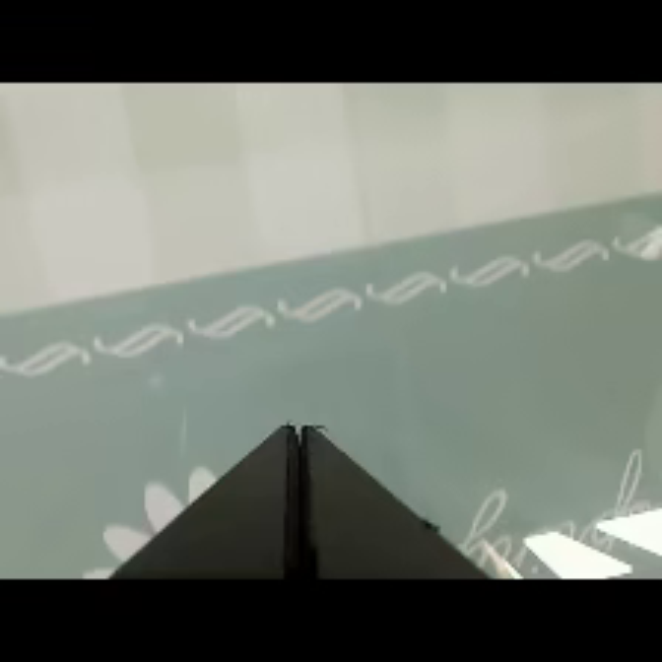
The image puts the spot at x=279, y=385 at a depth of 28 cm.
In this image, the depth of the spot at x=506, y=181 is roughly 28 cm.
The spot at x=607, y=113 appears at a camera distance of 28 cm.
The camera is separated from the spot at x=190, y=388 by 28 cm.
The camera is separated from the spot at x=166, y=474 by 28 cm.
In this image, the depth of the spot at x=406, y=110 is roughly 27 cm.
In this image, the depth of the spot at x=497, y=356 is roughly 30 cm.
